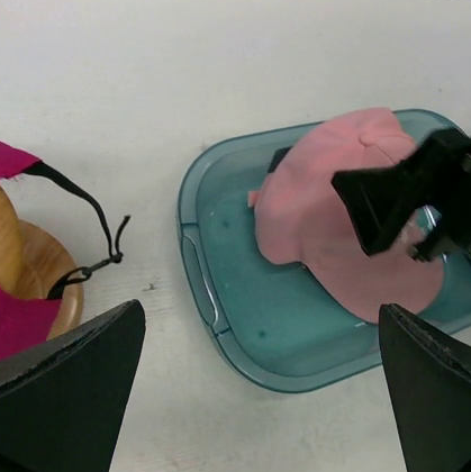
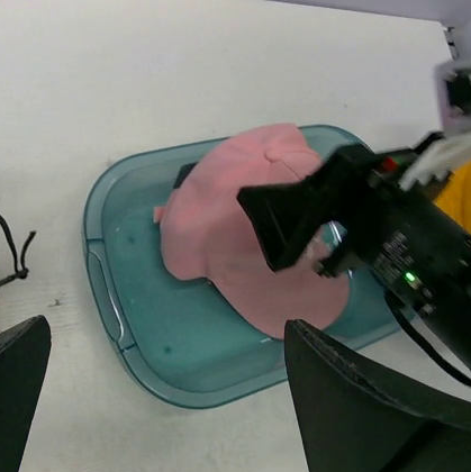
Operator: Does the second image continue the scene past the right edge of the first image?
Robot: yes
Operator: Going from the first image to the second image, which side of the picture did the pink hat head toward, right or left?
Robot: left
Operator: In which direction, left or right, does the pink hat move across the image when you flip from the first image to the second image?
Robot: left
